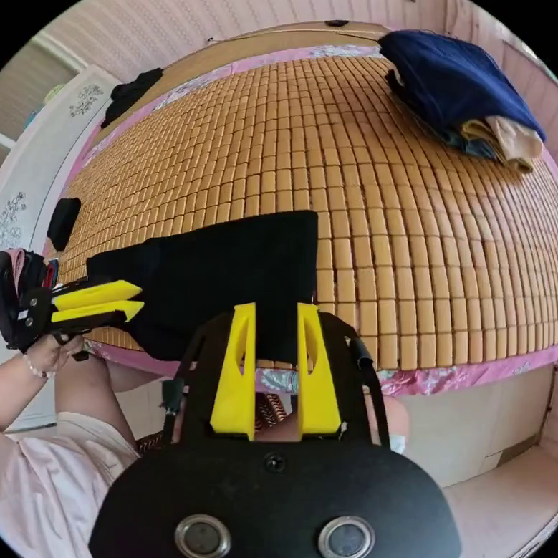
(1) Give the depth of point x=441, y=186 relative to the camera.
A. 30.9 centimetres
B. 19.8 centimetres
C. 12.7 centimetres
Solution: B.
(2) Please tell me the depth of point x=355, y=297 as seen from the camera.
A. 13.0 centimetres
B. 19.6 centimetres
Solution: B.
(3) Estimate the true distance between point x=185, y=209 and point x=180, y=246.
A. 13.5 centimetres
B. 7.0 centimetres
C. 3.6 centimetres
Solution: B.
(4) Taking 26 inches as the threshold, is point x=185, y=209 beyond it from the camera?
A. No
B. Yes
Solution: A.
